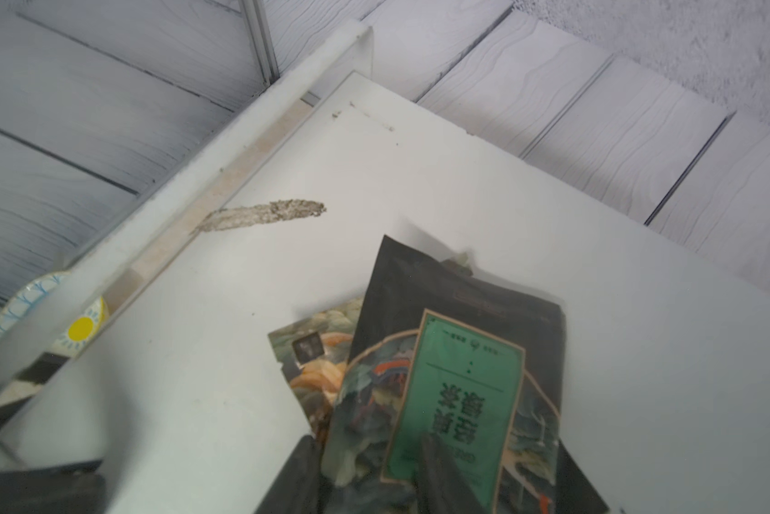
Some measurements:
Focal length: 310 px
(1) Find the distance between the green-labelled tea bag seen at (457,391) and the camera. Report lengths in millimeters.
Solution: ~94 millimeters
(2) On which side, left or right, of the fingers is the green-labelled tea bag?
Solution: right
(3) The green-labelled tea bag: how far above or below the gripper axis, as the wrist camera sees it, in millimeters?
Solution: 14 millimeters up
